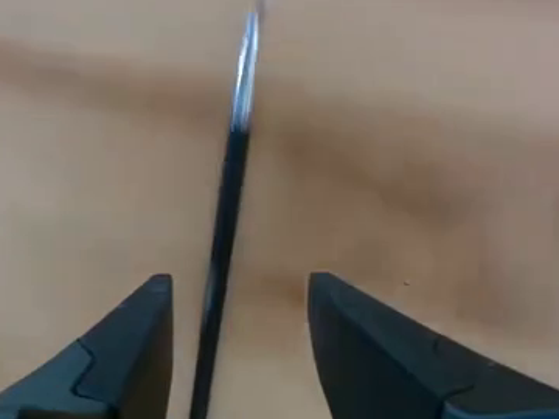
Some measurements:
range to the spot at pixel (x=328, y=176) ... 6.2 inches
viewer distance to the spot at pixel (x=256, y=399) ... 6.3 inches
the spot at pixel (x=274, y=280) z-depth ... 6.2 inches
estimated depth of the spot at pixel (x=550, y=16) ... 6.0 inches
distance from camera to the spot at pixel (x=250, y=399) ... 6.3 inches
